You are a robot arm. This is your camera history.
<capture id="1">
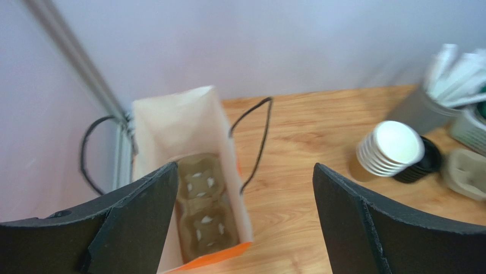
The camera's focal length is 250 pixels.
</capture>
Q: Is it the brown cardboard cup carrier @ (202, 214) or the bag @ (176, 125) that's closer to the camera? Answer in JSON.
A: {"answer": "bag"}
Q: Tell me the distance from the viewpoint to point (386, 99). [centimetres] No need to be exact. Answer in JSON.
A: {"answer_cm": 71}
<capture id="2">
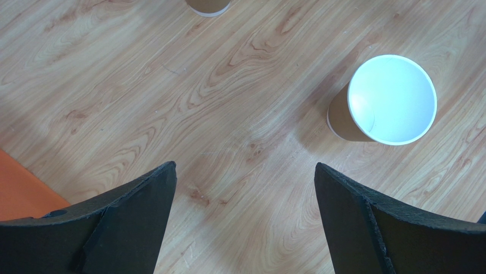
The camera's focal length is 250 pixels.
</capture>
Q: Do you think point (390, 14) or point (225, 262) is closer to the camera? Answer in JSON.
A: {"answer": "point (225, 262)"}
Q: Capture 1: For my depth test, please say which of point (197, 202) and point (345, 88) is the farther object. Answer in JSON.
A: {"answer": "point (345, 88)"}
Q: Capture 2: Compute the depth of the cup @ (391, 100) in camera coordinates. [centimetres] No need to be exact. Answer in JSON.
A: {"answer_cm": 29}
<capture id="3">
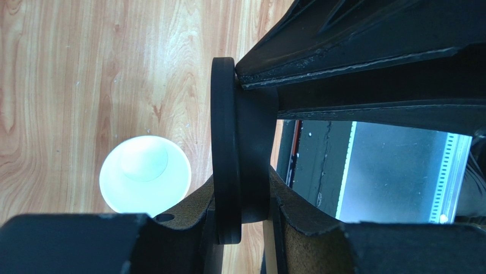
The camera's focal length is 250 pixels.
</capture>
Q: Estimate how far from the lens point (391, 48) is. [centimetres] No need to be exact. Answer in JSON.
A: {"answer_cm": 6}
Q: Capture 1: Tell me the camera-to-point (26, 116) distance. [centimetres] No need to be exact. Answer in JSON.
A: {"answer_cm": 34}
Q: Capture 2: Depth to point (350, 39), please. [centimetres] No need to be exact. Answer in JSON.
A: {"answer_cm": 34}
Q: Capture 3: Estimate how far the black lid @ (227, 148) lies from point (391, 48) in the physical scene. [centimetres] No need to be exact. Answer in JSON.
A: {"answer_cm": 5}
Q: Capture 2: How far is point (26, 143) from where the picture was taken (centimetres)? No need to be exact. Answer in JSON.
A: {"answer_cm": 30}
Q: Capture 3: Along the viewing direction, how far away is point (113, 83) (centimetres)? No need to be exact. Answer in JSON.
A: {"answer_cm": 31}
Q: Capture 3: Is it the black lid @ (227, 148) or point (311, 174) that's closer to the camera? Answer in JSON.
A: {"answer": "black lid @ (227, 148)"}
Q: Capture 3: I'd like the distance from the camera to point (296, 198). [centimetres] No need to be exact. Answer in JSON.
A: {"answer_cm": 9}
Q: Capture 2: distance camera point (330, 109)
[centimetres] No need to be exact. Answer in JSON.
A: {"answer_cm": 31}
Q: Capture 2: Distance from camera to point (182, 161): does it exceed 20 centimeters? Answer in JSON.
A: {"answer": true}
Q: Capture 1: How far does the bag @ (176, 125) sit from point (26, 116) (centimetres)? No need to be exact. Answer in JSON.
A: {"answer_cm": 20}
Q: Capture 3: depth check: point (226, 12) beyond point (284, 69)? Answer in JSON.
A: {"answer": true}
